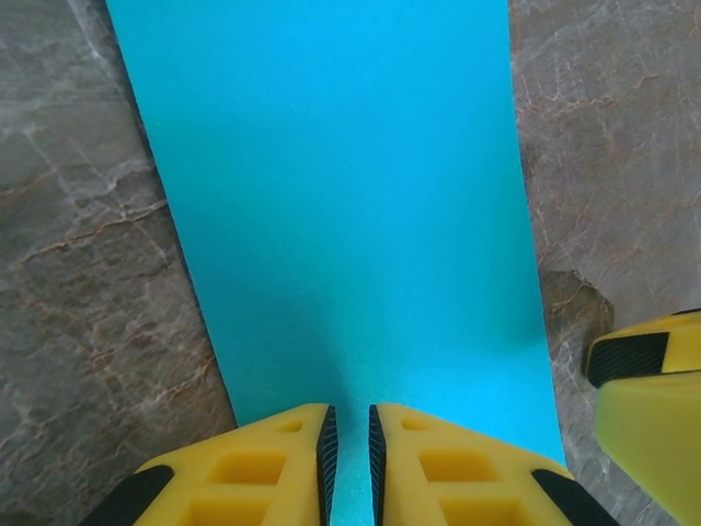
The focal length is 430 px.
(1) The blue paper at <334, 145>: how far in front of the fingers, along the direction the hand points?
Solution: Roughly 0.02 metres ahead of the tips.
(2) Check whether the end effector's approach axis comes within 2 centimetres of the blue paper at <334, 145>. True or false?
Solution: False
